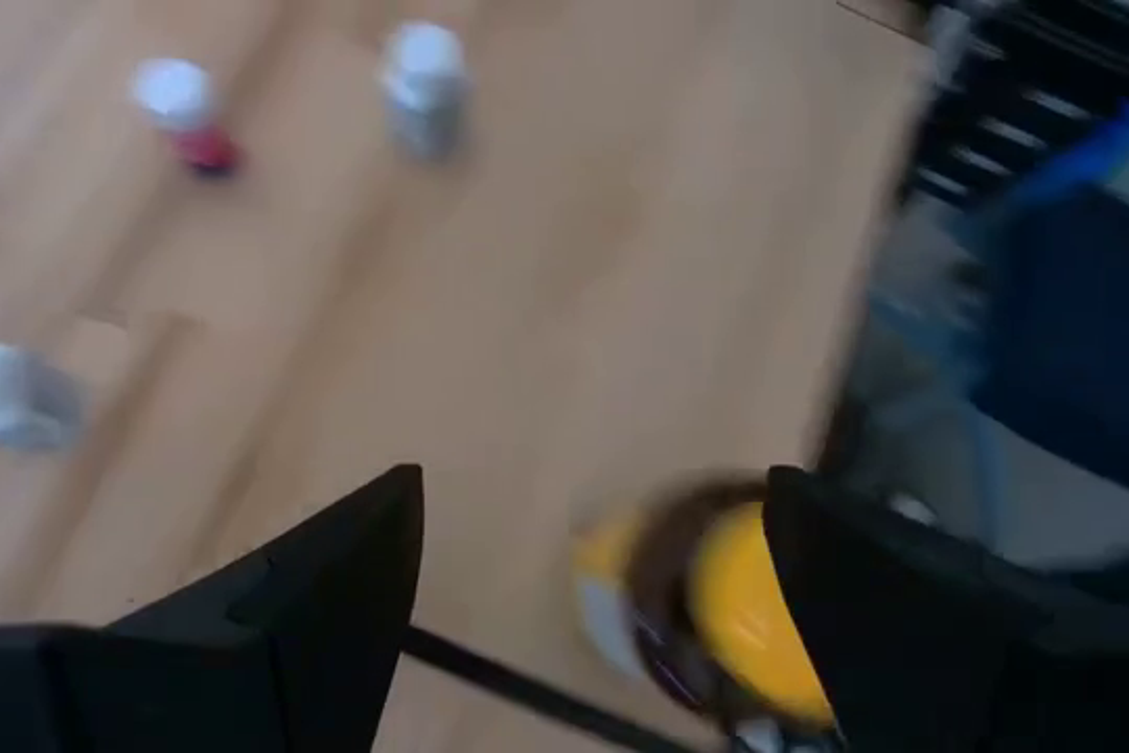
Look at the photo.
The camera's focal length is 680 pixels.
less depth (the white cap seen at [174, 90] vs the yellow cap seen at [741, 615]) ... yellow cap
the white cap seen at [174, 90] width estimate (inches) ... 1.8
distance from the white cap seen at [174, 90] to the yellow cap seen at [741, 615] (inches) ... 16.6
